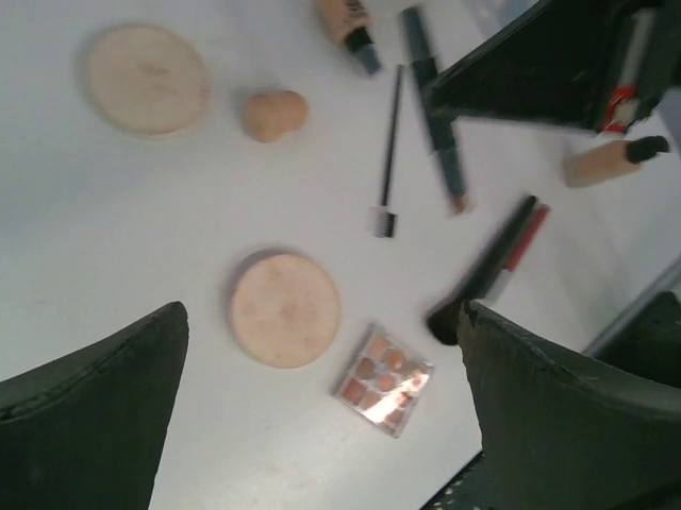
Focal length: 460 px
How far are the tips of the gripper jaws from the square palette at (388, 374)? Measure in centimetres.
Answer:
26.0 cm.
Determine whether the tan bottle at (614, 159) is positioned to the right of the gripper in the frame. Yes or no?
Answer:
Yes
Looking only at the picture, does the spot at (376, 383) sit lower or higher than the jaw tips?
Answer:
Lower.
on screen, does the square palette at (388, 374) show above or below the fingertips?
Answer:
Below.
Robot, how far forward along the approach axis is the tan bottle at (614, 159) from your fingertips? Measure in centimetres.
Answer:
Approximately 28.0 cm.
